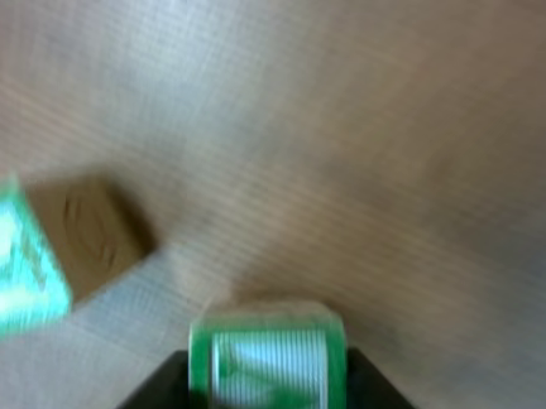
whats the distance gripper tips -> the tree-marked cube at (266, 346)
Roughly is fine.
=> 19 mm
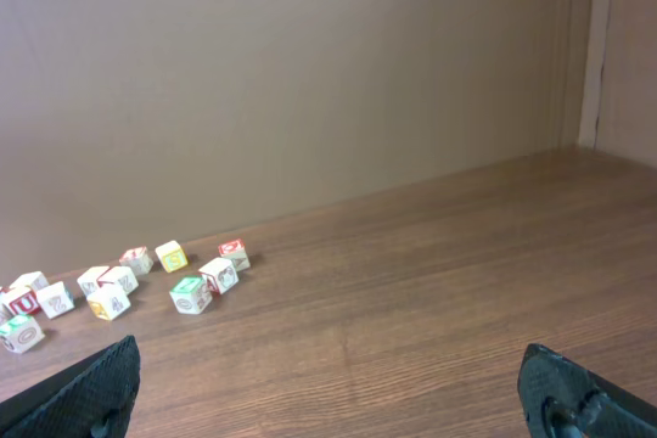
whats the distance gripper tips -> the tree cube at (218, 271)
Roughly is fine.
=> 387 mm
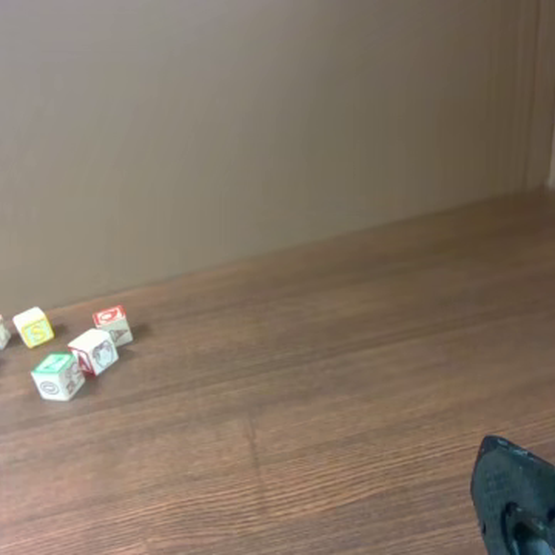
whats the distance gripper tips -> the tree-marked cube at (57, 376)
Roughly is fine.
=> 370 mm
